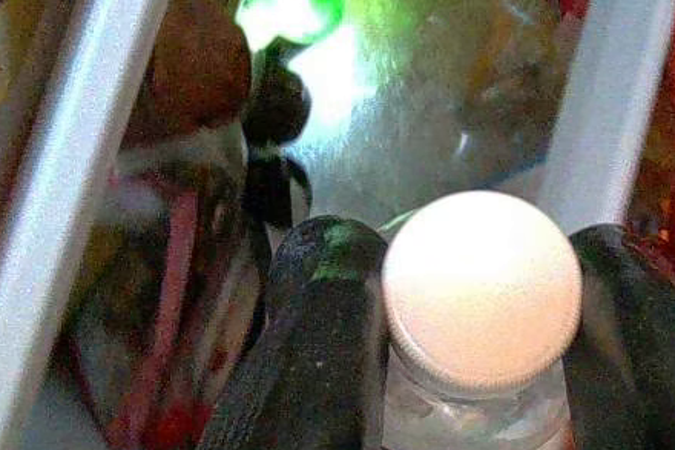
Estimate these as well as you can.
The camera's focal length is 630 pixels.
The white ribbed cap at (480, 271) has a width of 2.6 centimeters.
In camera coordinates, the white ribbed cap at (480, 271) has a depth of 8.6 centimeters.
